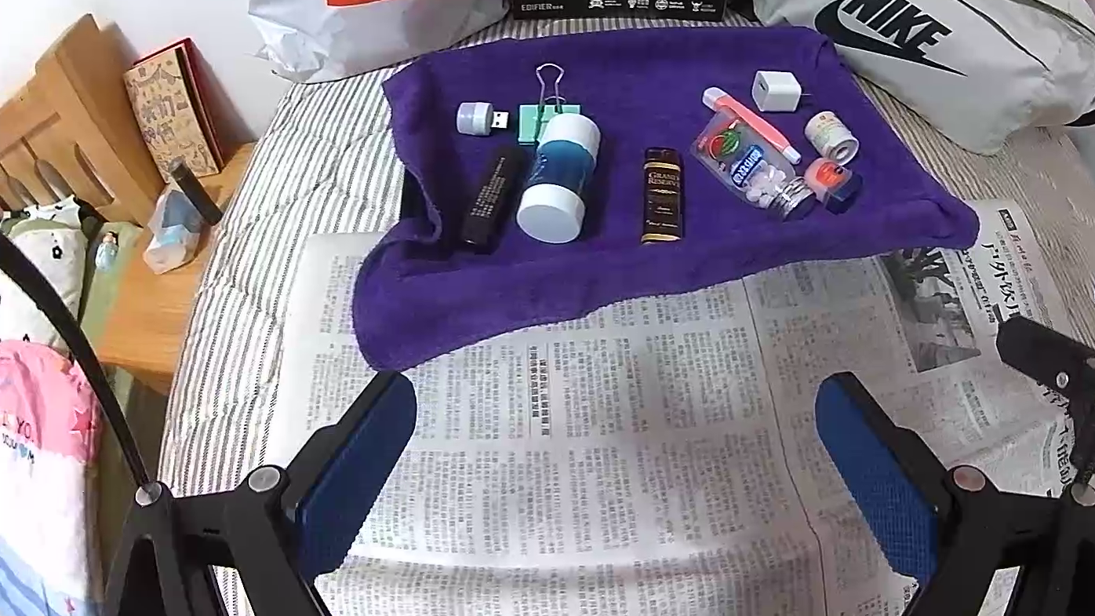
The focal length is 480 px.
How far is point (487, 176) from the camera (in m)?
0.286
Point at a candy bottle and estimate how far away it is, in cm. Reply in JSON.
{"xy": [754, 168], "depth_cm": 27.6}
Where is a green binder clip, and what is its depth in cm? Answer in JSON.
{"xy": [549, 110], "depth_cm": 31.2}
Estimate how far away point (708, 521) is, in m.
0.187
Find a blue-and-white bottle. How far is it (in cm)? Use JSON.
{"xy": [557, 176], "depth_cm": 25.7}
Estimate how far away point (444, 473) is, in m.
0.197
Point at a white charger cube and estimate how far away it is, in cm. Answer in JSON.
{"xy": [774, 89], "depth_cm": 33.2}
